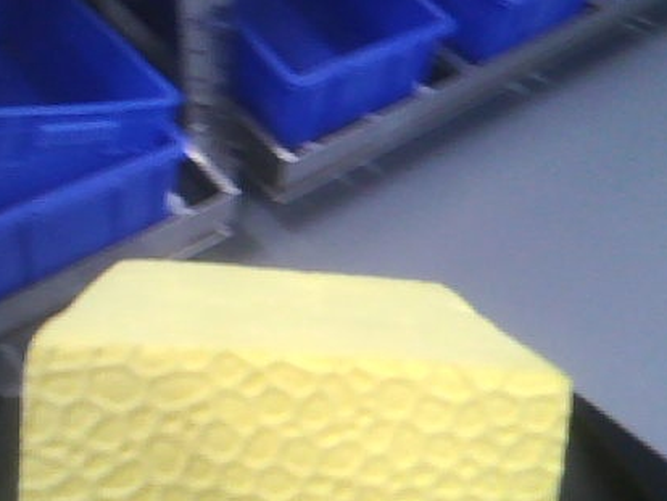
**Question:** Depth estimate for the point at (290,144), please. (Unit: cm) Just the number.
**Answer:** 137

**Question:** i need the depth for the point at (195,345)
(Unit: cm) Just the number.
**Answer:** 8

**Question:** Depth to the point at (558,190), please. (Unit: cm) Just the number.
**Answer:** 166

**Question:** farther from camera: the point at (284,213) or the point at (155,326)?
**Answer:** point at (284,213)

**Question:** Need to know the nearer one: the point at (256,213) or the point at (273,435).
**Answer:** point at (273,435)

